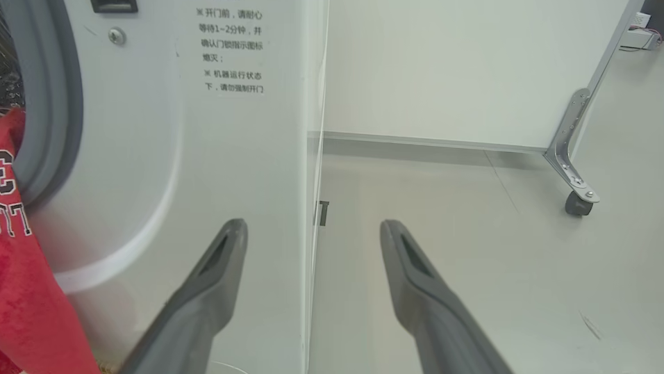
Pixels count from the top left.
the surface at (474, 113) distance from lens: 81.6 centimeters
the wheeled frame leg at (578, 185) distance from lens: 78.1 centimeters
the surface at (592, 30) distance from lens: 69.0 centimeters
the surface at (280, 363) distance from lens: 32.5 centimeters
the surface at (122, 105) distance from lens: 18.0 centimeters
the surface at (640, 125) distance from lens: 119.7 centimeters
